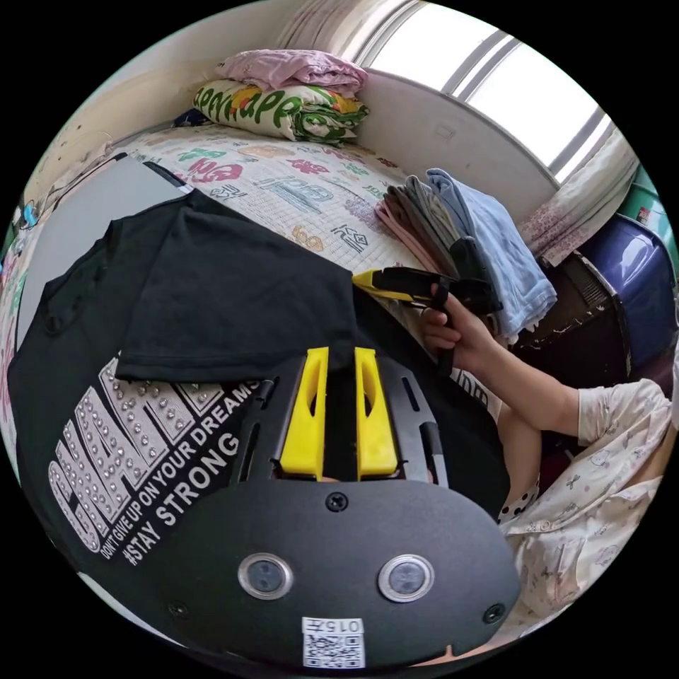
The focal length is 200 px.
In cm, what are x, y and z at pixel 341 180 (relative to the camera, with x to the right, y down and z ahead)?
(0.4, -67.2, 63.8)

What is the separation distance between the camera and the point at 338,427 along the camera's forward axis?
0.783 feet

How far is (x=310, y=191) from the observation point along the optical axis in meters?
0.506

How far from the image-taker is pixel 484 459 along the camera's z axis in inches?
11.98

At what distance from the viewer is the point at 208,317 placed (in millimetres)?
227

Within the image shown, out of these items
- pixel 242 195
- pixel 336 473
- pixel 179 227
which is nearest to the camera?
pixel 336 473

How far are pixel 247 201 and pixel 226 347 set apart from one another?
1.346 feet

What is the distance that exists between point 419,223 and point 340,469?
62.9 centimetres

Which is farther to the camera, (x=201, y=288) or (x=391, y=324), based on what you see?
(x=391, y=324)

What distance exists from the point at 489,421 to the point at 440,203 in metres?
0.600

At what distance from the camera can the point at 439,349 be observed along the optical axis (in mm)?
319

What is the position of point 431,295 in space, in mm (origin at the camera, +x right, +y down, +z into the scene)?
(141, -81, 288)

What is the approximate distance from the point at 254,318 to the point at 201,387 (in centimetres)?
11.3

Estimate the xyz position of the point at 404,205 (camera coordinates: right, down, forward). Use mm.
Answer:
(191, -423, 488)

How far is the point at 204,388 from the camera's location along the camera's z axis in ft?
0.660

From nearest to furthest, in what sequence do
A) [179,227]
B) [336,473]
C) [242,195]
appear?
[336,473] → [179,227] → [242,195]

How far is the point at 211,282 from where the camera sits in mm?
247

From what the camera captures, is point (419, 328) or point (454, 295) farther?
point (419, 328)

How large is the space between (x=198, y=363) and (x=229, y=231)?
245mm

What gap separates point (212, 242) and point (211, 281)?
0.091 metres

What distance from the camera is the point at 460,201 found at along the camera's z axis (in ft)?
1.344

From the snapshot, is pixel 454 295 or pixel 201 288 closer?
pixel 201 288

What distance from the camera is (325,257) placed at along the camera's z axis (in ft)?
1.276
